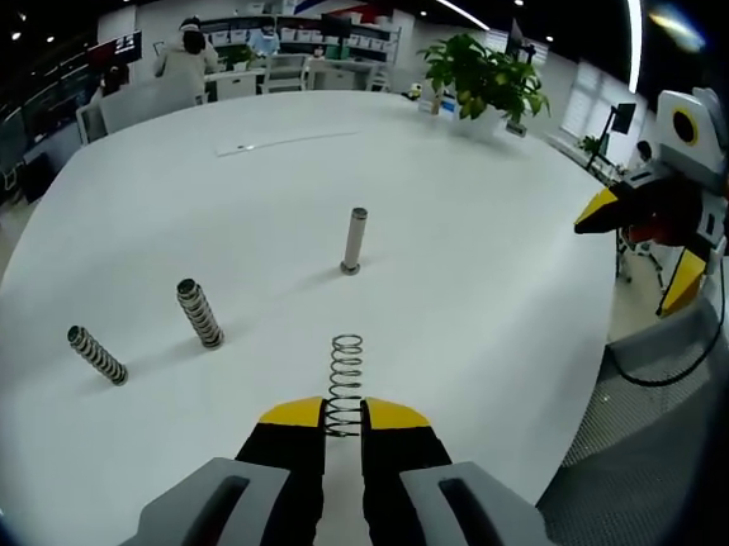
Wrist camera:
Input: Camera-to-bare pin near 353,241 range? In metres, please.
Output: 0.203 metres.
Input: How much distance separates the camera from the spot at pixel 231,204? In metres, please.
Output: 0.271 metres.
Input: Could you estimate how far the spot at pixel 450,112 is from the camera? In metres, please.
Output: 1.056 metres.
Input: Do you think the spot at pixel 306,289 or the spot at pixel 351,79 is closer to the camera?
Output: The spot at pixel 306,289.
Input: Where along the depth axis is the spot at pixel 486,398, counting from the camera? In metres, please.
Output: 0.163 metres.
